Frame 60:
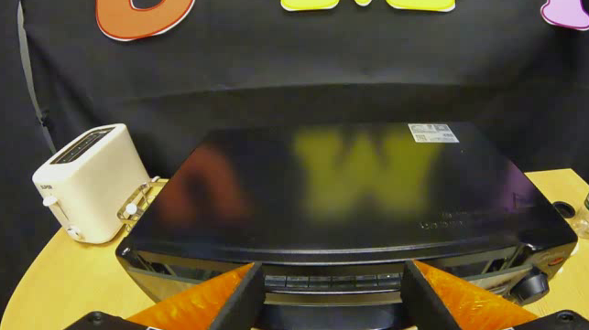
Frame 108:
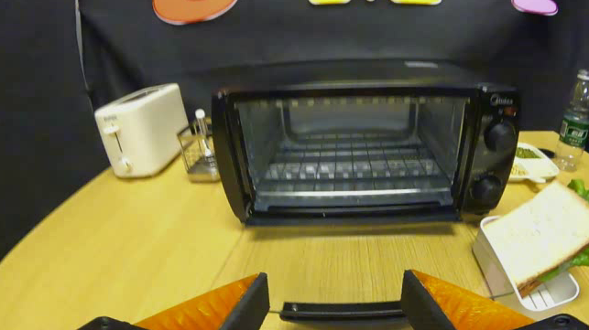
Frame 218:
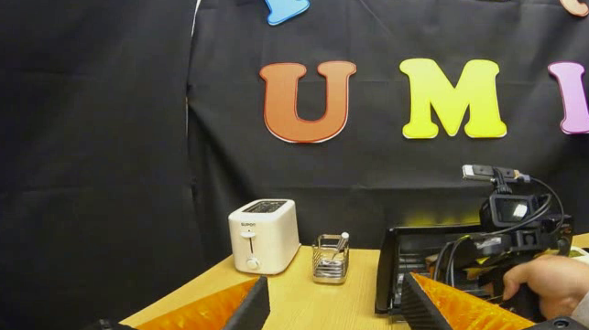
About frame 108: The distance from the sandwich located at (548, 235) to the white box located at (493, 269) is 7 cm.
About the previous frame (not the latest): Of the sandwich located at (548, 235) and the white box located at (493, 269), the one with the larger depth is the white box.
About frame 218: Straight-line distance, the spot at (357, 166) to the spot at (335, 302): 50 cm.
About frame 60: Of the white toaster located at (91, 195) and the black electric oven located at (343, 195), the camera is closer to the black electric oven.
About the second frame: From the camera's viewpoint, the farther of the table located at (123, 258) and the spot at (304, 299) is the table located at (123, 258).
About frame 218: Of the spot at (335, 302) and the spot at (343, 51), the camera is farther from the spot at (343, 51).
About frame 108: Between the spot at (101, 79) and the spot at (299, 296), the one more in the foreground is the spot at (299, 296).
